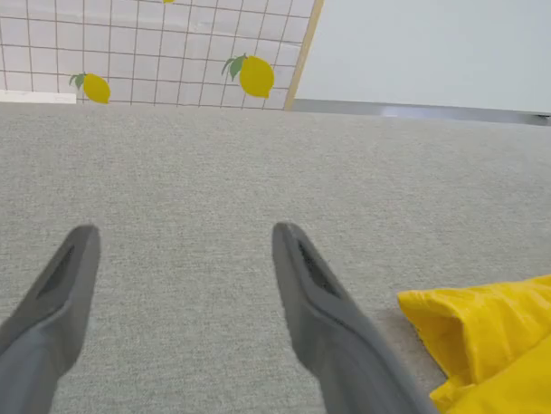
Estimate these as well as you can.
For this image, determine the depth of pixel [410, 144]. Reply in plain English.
Pixel [410, 144] lies at roughly 0.445 m from the camera.
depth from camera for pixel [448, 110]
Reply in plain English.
The distance between the camera and pixel [448, 110] comes out to 1.444 m.
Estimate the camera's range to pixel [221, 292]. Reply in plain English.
Looking through the camera, pixel [221, 292] is about 0.225 m away.
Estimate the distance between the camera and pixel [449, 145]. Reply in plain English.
The range from the camera to pixel [449, 145] is 0.462 m.
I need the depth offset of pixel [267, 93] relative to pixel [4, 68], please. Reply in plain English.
Relative to the camera, pixel [267, 93] is deeper than pixel [4, 68] by 0.248 m.
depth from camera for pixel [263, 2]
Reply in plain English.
Pixel [263, 2] is at a depth of 0.854 m.
